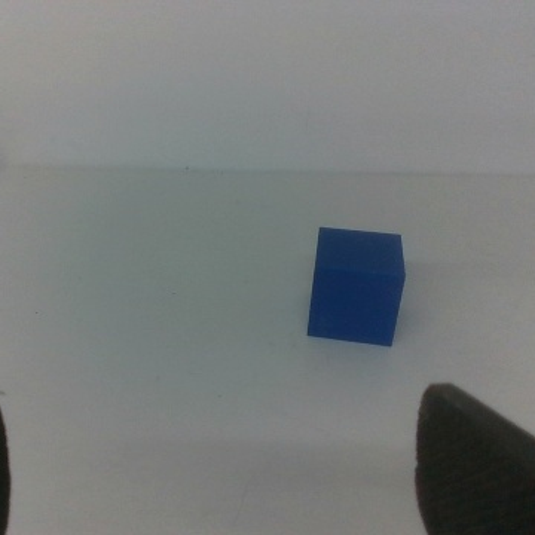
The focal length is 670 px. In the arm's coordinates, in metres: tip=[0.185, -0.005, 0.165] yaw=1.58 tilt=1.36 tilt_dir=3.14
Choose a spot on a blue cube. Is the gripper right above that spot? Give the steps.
Blue cube: at (355, 286)
Spot straight below the gripper: below the image
Gap right in the image ~ 0.096 m
Gap up in the image ~ 0.232 m
Image right, in the arm's axes = (cos(yaw), sin(yaw)) = (cos(1.58), sin(1.58)) = (-0.009, 1.000)
Image up, in the arm's axes = (-sin(yaw), cos(yaw)) = (-1.000, -0.009)
Move = gap right * image right + gap up * image up = 0.096 * (-0.009, 1.000) + 0.232 * (-1.000, -0.009) = (-0.233, 0.094) m
New position = tip + move = (0.185, -0.005) + (-0.233, 0.094) = (-0.048, 0.089) m
Length of the move = sqrt((-0.233)**2 + 0.094**2) = 0.251 m
Lined up (within 0.02 m)? 0.251 >= 0.02, so no
